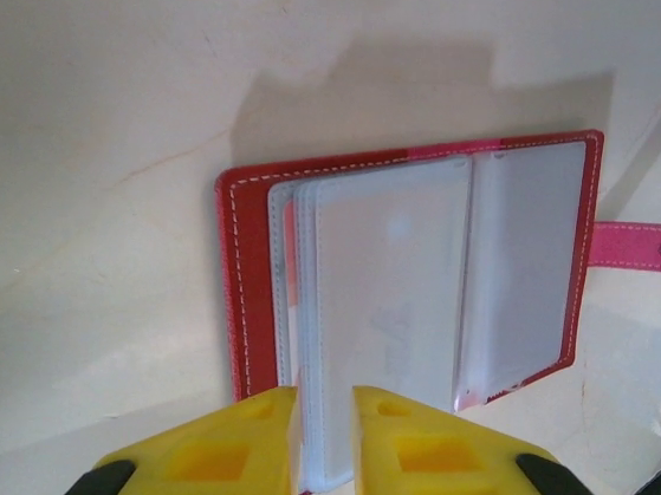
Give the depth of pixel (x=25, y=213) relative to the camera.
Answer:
87 mm.
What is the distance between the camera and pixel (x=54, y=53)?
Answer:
Roughly 83 mm from the viewpoint.
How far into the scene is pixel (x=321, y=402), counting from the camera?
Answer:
About 130 mm from the camera.
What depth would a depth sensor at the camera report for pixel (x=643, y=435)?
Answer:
314 mm, roughly.
